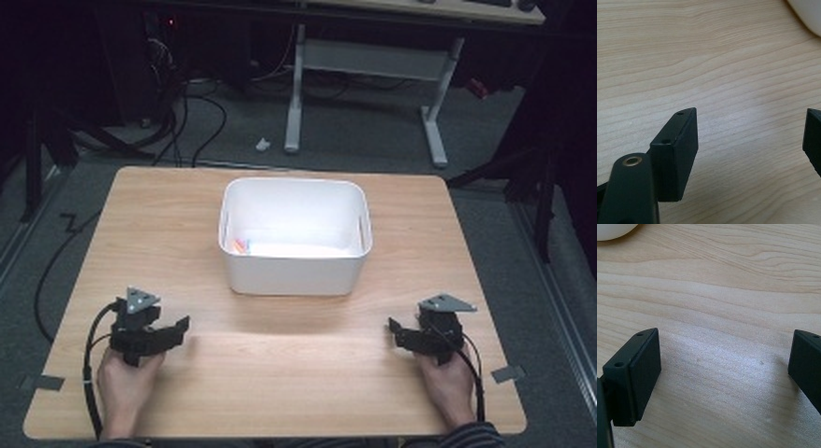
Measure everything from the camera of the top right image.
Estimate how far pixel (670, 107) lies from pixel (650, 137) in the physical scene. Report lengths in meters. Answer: 0.025 meters
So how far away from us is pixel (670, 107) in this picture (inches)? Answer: 5.8 inches
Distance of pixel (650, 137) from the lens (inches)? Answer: 5.4 inches
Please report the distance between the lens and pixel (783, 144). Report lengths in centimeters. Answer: 13.3 centimeters
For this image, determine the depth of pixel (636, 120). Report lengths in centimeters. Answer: 14.3 centimeters
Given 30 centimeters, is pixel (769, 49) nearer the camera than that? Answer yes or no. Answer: yes
